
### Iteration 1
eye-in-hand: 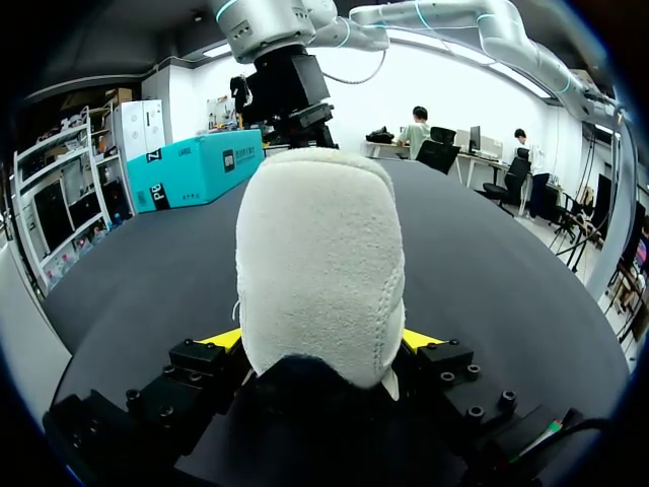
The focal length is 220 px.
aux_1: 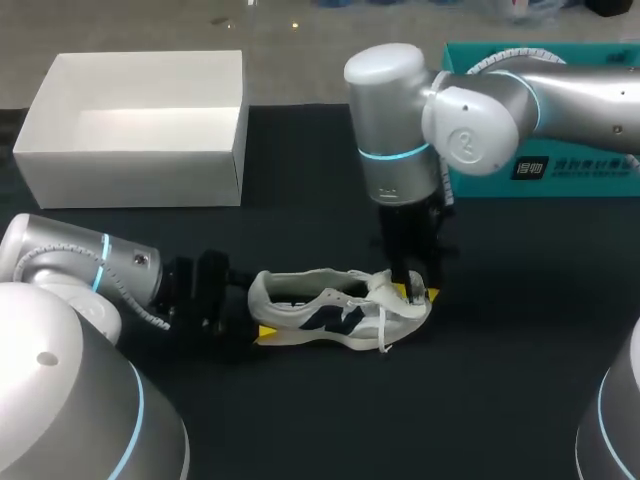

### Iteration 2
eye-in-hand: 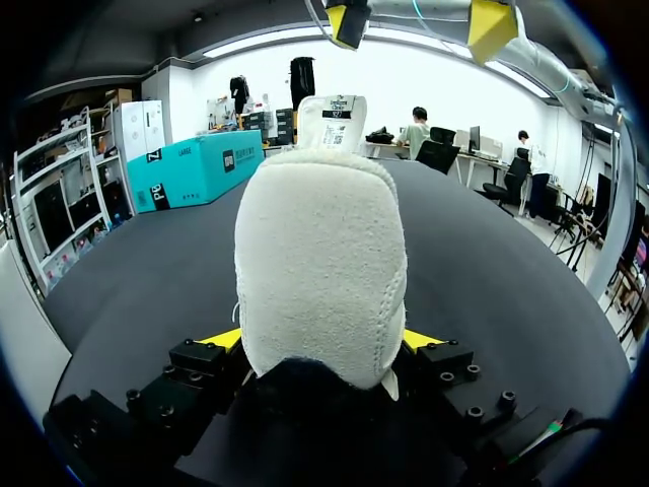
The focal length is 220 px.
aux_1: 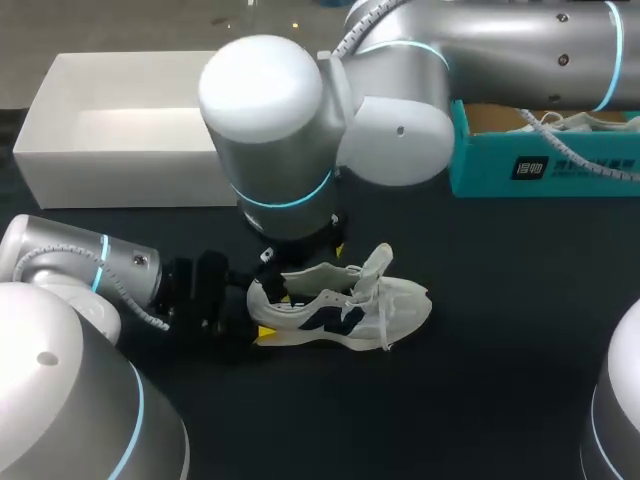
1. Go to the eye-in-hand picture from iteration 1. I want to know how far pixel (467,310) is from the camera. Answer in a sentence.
Pixel (467,310) lies at roughly 15.2 cm from the camera.
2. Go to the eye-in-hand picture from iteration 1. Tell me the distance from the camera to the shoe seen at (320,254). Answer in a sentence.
From where the picture was taken, the shoe seen at (320,254) is about 6.7 cm away.
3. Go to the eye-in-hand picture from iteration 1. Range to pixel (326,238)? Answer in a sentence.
Pixel (326,238) lies at roughly 6.7 cm from the camera.
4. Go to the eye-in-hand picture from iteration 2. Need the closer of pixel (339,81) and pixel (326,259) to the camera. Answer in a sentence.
Comparing pixel (339,81) with pixel (326,259), the nearer to the camera is pixel (326,259).
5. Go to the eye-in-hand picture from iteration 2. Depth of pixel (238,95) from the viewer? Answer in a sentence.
The camera is separated from pixel (238,95) by 196.3 cm.
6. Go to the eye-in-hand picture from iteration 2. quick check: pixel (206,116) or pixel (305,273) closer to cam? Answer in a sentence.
Between pixel (206,116) and pixel (305,273), the one closer to the camera is pixel (305,273).
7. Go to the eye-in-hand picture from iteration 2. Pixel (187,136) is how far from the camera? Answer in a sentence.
The distance between the camera and pixel (187,136) comes out to 263.5 cm.
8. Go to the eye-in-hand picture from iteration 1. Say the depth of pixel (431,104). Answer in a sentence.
In camera coordinates, pixel (431,104) has a depth of 235.4 cm.
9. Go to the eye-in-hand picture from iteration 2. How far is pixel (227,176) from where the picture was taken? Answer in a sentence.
Measured from the camera, pixel (227,176) is 49.4 cm away.
